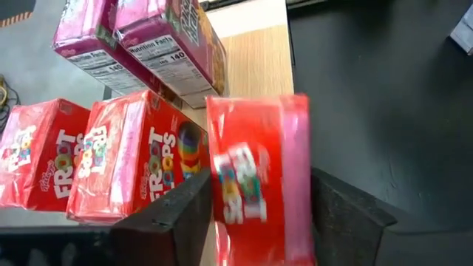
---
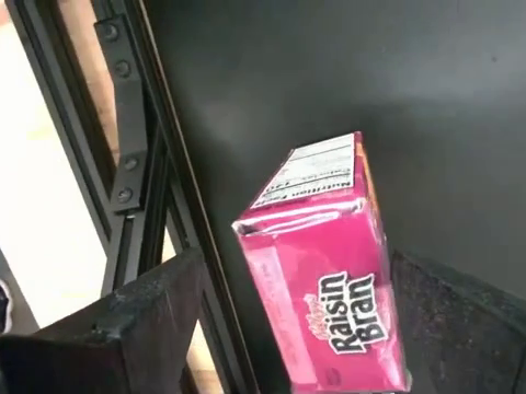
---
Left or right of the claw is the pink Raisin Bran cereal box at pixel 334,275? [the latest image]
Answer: right
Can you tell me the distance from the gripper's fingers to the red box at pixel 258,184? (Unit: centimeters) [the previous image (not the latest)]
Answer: 1.6 cm
